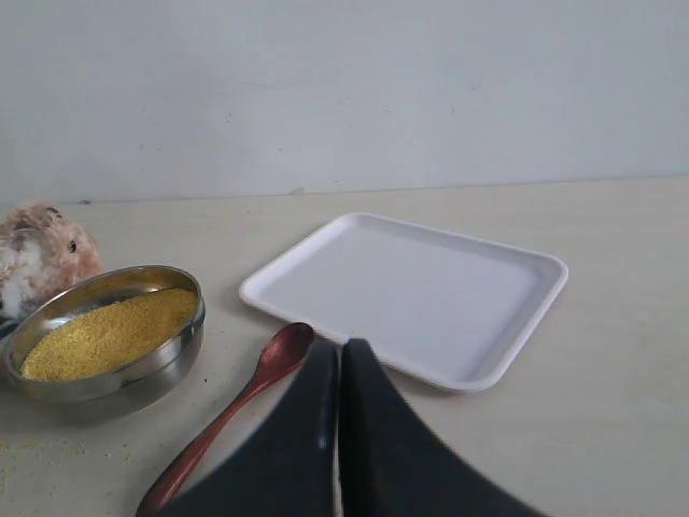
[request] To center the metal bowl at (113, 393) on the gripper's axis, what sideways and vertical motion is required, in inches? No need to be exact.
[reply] 6in to the left; 6in down.
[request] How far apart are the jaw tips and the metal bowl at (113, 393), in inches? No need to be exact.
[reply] 11in.
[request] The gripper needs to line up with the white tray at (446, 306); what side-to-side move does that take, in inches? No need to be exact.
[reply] 4in to the right.
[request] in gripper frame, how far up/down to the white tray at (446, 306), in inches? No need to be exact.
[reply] 6in down.
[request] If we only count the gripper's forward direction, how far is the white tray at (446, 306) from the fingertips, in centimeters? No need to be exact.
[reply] 31cm.
